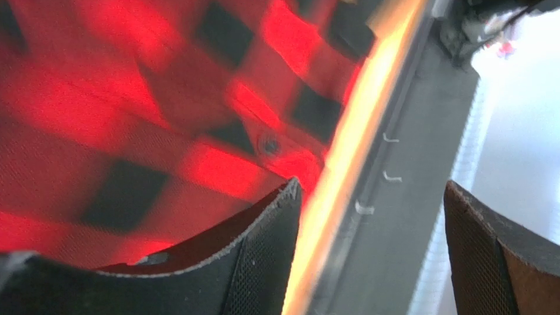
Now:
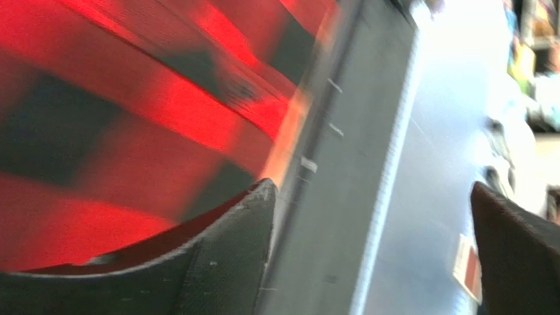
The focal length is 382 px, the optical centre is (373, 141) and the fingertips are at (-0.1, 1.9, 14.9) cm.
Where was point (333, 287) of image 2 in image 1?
out of view
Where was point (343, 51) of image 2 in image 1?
[401, 108]
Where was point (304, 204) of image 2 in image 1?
[362, 243]
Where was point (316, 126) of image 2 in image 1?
[372, 176]
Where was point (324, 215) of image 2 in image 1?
[380, 254]
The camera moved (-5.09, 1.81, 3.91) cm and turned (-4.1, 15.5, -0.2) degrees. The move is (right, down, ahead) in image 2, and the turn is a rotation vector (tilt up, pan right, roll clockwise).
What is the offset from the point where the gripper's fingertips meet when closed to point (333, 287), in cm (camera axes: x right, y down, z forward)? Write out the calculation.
Match in image 1: out of view, so can't triangulate
Depth by eye ≈ 31.4 cm
Right of the camera = (x - centre x) · depth / focal length = (333 - 373) · 31.4 / 382 = -3.3 cm
Down from the camera = (y - centre y) · depth / focal length = (287 - 141) · 31.4 / 382 = 12.0 cm
Offset = (right, down, depth) - fingertips = (-3.3, 12.0, 31.4) - (-0.1, 1.9, 14.9) = (-3.2, 10.1, 16.5) cm
Would the fingertips close on that exact spot? no
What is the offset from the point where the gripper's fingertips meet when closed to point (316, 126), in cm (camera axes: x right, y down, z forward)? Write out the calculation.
Match in image 1: (372, 176)
Lens distortion: small
Corrected for the turn = (372, 176) rotated by (4.1, -15.5, 0.2) degrees = (266, 149)
Parallax in x = 266 - 316 = -50 px
Pixels from centre = 266 - 373 = -107 px
Depth = (focal length · move right - pixels from centre · move ahead) / parallax = (382 · (-5.09) - (-107) · 3.91) / (-50) = (-1944.38 - (-418.37)) / (-50) = -1526.01 / (-50) = 30.5 cm
Right of the camera = (x - centre x) · depth / focal length = (316 - 373) · 30.5 / 382 = -4.6 cm
Down from the camera = (y - centre y) · depth / focal length = (126 - 141) · 30.5 / 382 = -1.2 cm
Offset = (right, down, depth) - fingertips = (-4.6, -1.2, 30.5) - (-0.1, 1.9, 14.9) = (-4.5, -3.1, 15.6) cm
Would the fingertips close on that exact spot? no
